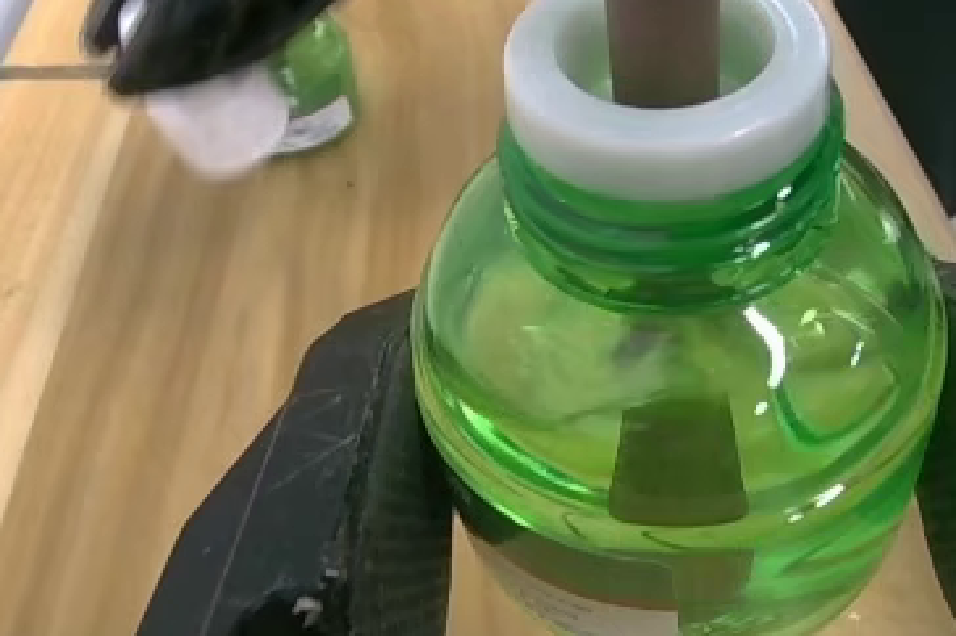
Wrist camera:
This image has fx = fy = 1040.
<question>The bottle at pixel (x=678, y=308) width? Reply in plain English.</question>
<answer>Something like 39 mm.</answer>
